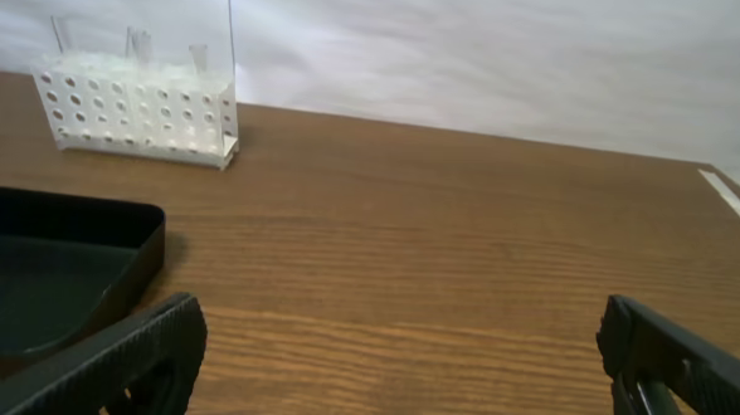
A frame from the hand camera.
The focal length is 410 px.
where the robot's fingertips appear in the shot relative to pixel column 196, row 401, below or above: Above
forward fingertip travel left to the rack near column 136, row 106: 30.6 centimetres
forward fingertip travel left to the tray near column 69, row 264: 14.1 centimetres
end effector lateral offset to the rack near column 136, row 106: Left by 28.9 centimetres
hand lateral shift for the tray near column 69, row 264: Left by 26.0 centimetres
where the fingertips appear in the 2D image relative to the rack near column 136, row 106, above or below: Below
